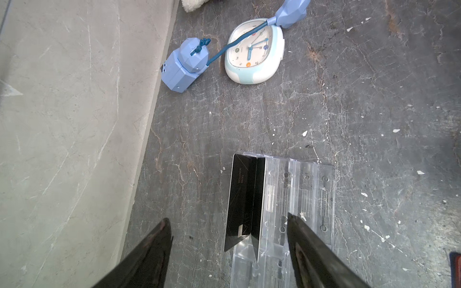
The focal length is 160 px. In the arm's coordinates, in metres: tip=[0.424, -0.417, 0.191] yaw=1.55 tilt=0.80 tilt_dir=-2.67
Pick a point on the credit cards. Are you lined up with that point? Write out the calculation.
Credit cards: at (245, 197)
Going straight down, the gripper lands at: (264, 205)
Gap right in the picture ≈ -0.018 m
Gap up in the picture ≈ 0.008 m
Picture right, in the arm's axes = (cos(yaw), sin(yaw)) = (cos(1.55), sin(1.55)) = (0.021, 1.000)
Picture up, in the arm's axes = (-sin(yaw), cos(yaw)) = (-1.000, 0.021)
Move = gap right · picture right + gap up · picture up = -0.018 · (0.021, 1.000) + 0.008 · (-1.000, 0.021) = (-0.008, -0.018) m
Target = tip + move = (0.424, -0.417) + (-0.008, -0.018) = (0.416, -0.435) m
Distance to move = √((-0.008)² + (-0.018)²) = 0.01970 m
Lined up (within 0.02 m)? 0.01970 < 0.02, so yes
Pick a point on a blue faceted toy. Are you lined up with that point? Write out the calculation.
Blue faceted toy: at (184, 67)
Going straight down, the gripper lands at: (264, 205)
Gap right in the picture ≈ -0.139 m
Gap up in the picture ≈ 0.207 m
Picture right, in the arm's axes = (cos(yaw), sin(yaw)) = (cos(1.55), sin(1.55)) = (0.021, 1.000)
Picture up, in the arm's axes = (-sin(yaw), cos(yaw)) = (-1.000, 0.021)
Move = gap right · picture right + gap up · picture up = -0.139 · (0.021, 1.000) + 0.207 · (-1.000, 0.021) = (-0.210, -0.135) m
Target = tip + move = (0.424, -0.417) + (-0.210, -0.135) = (0.214, -0.552) m
Distance to move = √((-0.210)² + (-0.135)²) = 0.250 m
Lined up (within 0.02 m)? 0.250 ≥ 0.02, so no
